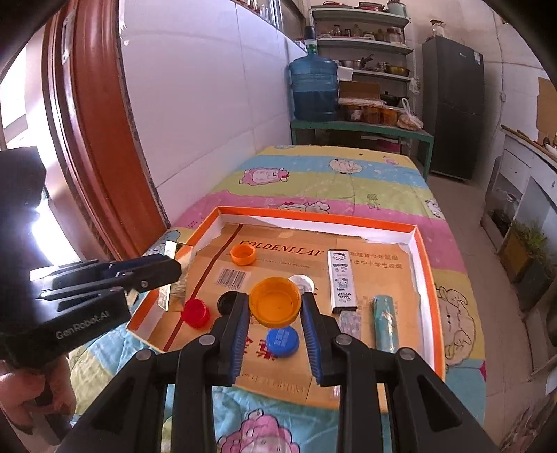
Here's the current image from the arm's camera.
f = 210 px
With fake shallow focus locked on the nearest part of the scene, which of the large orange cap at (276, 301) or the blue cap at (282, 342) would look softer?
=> The blue cap.
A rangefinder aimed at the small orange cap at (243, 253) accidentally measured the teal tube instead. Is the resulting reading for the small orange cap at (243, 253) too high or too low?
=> Too low.
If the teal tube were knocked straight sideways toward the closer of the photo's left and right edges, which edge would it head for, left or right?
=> Right.
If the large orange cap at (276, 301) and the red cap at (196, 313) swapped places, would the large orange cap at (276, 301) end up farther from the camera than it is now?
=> Yes.
